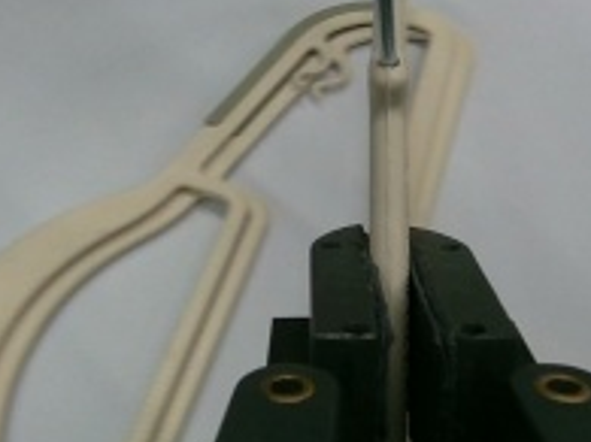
Of the spot at [234, 316] and the spot at [213, 34], the more distant from the viewpoint is the spot at [213, 34].
From the camera's viewpoint, the farther of the spot at [210, 277] and the spot at [280, 46] is the spot at [280, 46].
The distance between the lens and the spot at [83, 71] is 27.4 centimetres.
